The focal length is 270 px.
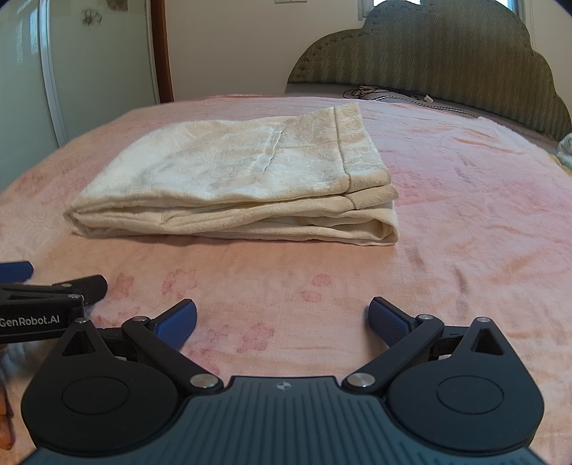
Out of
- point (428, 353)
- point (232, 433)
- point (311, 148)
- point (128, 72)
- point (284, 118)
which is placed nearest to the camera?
point (232, 433)

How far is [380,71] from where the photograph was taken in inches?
44.06

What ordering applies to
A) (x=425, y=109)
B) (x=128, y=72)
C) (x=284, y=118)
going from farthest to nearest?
(x=128, y=72) > (x=425, y=109) > (x=284, y=118)

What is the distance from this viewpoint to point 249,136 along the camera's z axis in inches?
11.25

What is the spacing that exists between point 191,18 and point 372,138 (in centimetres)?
144.1

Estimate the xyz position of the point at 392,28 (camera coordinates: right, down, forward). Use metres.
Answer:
(0.549, -1.073, 0.956)

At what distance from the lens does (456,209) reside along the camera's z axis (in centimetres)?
21.7

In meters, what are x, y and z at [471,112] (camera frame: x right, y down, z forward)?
(1.046, -0.715, 1.101)

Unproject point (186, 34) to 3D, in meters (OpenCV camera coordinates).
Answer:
(-0.560, -1.173, 1.120)

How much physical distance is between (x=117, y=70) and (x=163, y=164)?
3.989 feet

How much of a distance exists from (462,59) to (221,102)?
1.320m

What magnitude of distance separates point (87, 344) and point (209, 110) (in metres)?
0.590

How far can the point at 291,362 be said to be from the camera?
0.382 ft

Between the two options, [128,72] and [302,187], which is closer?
[302,187]

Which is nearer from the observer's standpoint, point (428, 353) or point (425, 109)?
point (428, 353)

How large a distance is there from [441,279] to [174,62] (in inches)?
66.79

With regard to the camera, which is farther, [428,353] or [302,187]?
[302,187]

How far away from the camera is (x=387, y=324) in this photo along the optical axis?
4.02 inches

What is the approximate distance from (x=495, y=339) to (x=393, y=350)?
3.9 cm

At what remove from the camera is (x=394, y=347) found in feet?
0.228

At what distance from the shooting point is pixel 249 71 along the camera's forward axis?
125.1 cm

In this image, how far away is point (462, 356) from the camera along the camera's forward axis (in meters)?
0.059

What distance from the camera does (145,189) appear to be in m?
0.173
